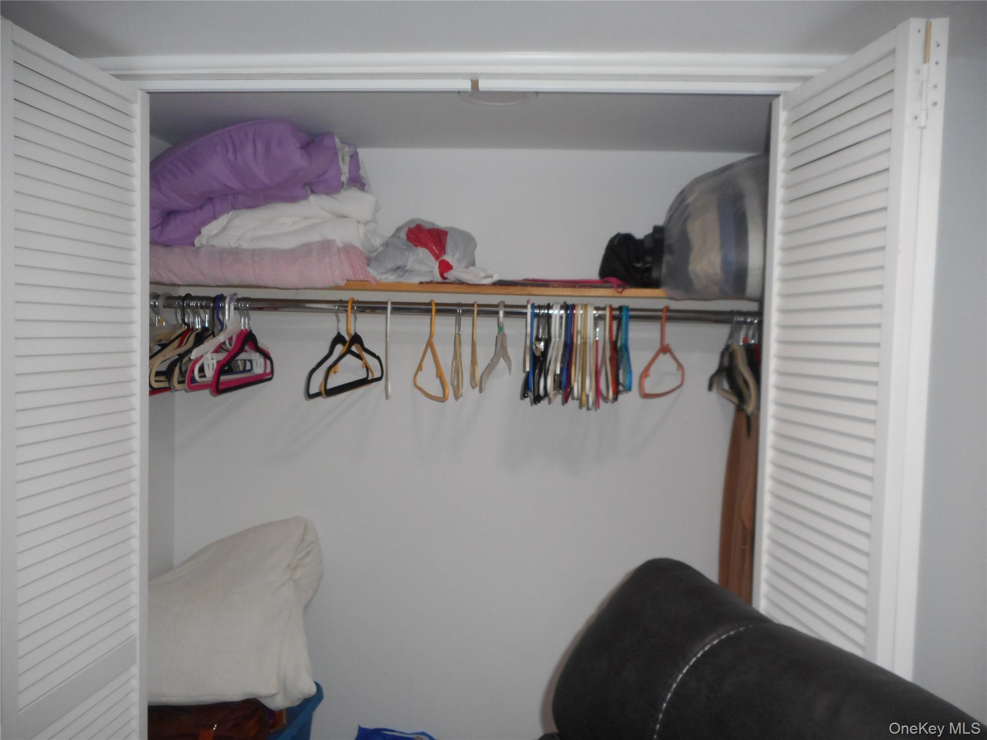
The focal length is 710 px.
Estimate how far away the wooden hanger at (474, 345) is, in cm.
173.7
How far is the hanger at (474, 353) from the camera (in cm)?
173.7
